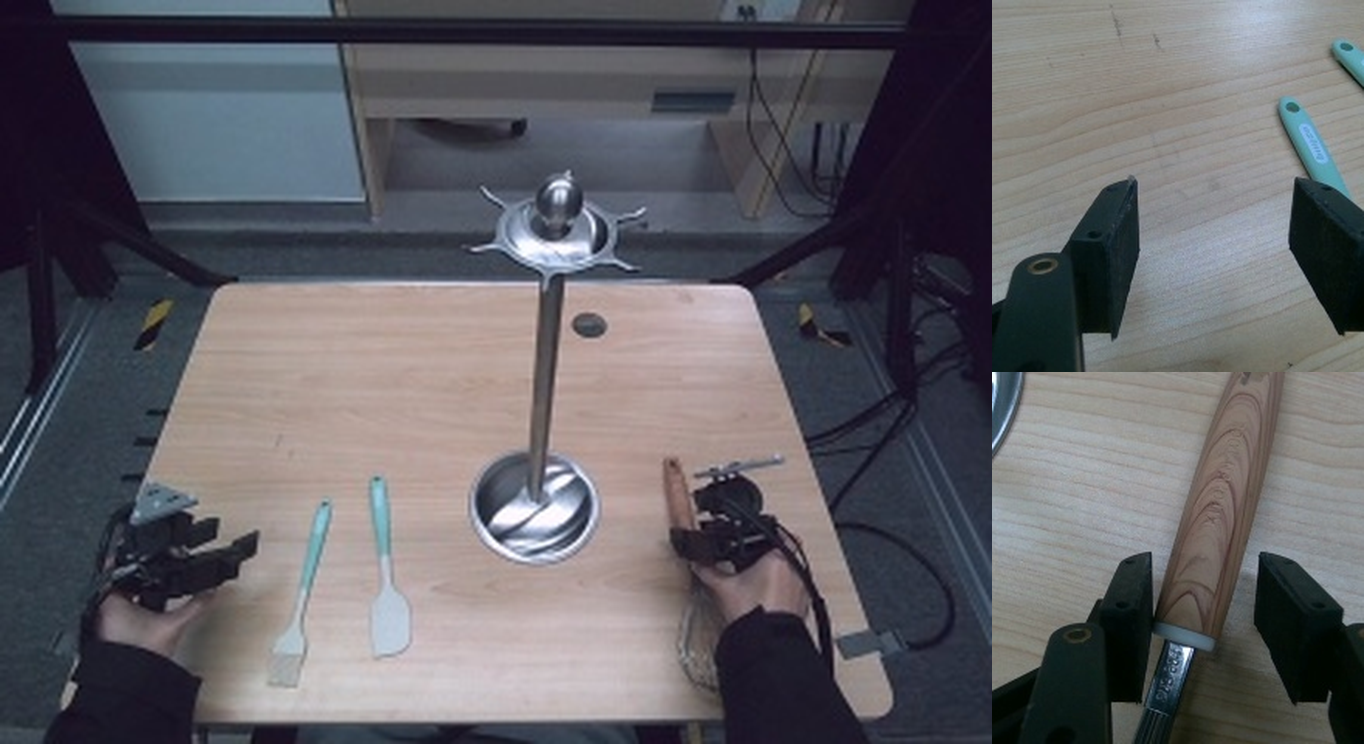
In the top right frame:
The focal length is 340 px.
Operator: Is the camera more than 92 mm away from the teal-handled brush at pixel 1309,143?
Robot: yes
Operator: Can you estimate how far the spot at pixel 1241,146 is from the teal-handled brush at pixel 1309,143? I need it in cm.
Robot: 3.4 cm
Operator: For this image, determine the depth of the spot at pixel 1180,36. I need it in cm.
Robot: 20.4 cm
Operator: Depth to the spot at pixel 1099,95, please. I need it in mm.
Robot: 178 mm
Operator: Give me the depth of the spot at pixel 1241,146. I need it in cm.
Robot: 17.1 cm
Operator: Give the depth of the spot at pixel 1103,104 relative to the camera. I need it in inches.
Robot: 6.9 in
